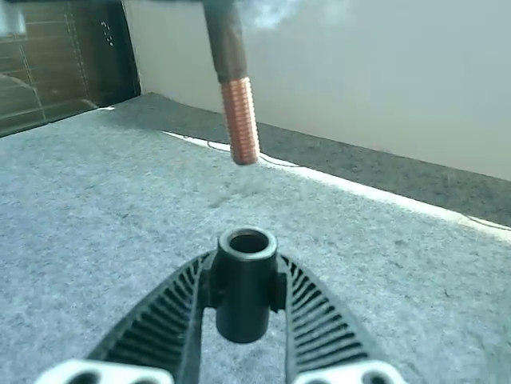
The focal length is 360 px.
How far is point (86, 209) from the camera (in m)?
0.40
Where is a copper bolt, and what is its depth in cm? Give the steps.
Position in the image: (236, 91)
Edge pixels: (234, 80), (247, 164)
Size in the image = sqrt((247 - 234)**2 + (164 - 80)**2) = 85 px
Actual size ~ 2.5 cm
Distance = focal length * actual size / size in the image = 360 * 2.5 / 85 = 10.6 cm
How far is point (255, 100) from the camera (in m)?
0.59
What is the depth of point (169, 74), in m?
0.70
